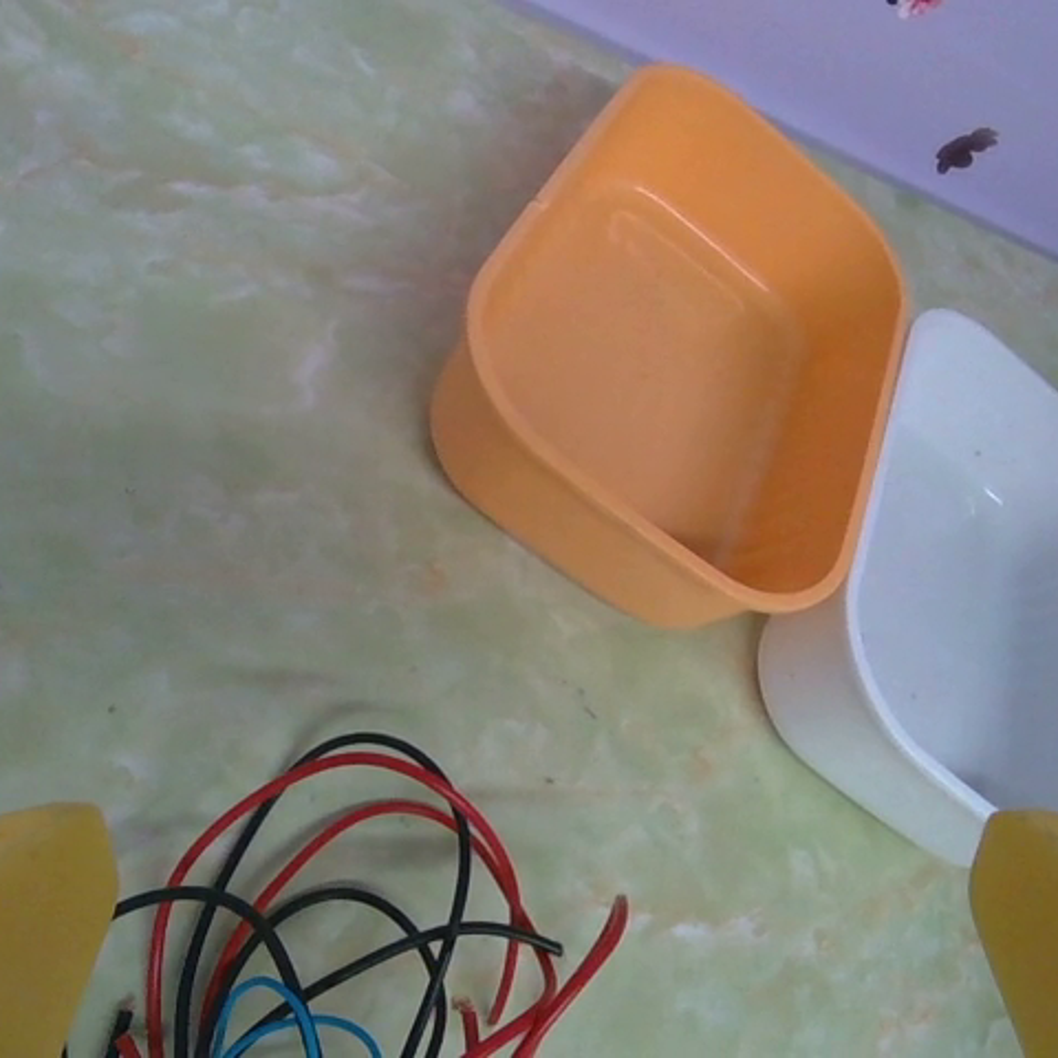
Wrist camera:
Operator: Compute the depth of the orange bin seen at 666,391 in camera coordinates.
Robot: 39.0 cm
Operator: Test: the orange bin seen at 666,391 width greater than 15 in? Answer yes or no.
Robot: No
